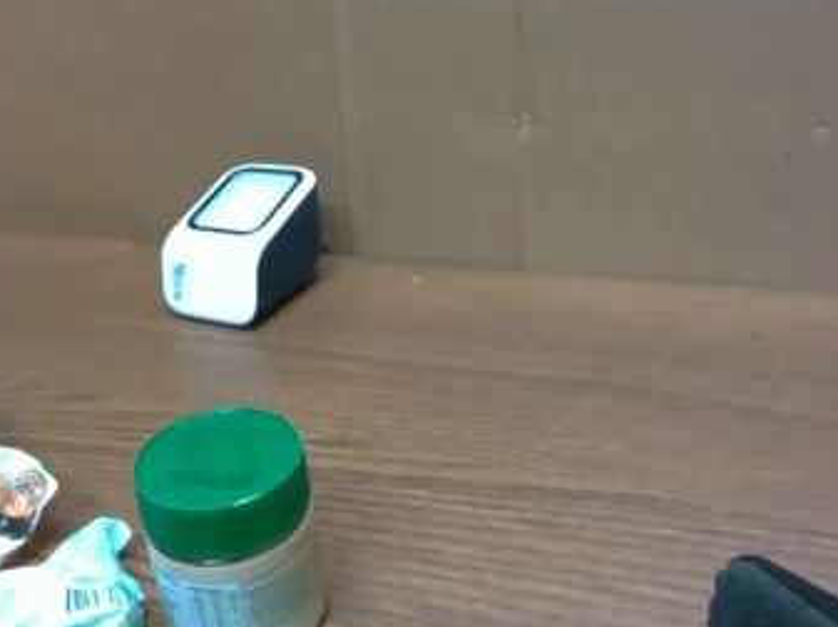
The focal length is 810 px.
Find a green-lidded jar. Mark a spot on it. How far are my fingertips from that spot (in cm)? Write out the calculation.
Where the fingertips would meet: at (324, 594), depth ~ 9.5 cm
Green-lidded jar: at (220, 466), depth ~ 30.3 cm
Forward = object depth - fingertip depth = 30.3 - 9.5 = 20.8 cm
Right of the fingertips ~ -4.0 cm
Down from the fingertips ~ 2.9 cm
Total distance = sqrt(forward**2 + right**2 + down**2) = sqrt(20.8**2 + (-4.0)**2 + 2.9**2) = 21.4 cm
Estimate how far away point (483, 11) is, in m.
0.580
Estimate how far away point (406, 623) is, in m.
0.332
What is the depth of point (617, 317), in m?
0.555
